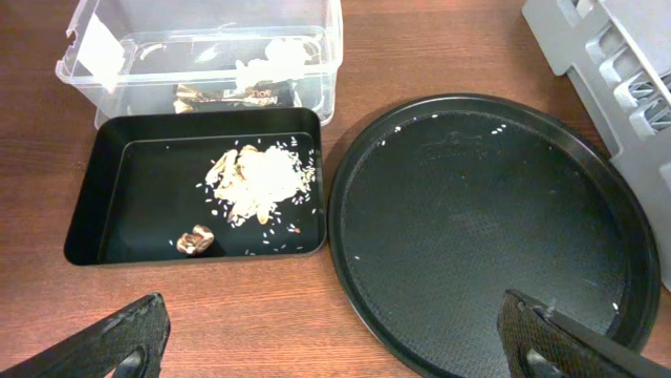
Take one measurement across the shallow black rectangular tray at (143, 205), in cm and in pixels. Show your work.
True size ≈ 26.7 cm
Opposite edges: (81, 192), (322, 179)
Size in the image = √((322 − 81)² + (192 − 179)²) = 241 px
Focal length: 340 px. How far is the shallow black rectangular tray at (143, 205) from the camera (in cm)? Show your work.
Depth = focal length × true size / size in the image = 340 × 26.7 / 241 = 37.7 cm
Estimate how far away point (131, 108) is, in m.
0.44
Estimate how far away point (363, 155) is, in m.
0.44
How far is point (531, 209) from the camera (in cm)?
41.0
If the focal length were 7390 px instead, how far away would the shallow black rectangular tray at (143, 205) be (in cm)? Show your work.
Depth = focal length × true size / size in the image = 7390 × 26.7 / 241 = 818.7 cm
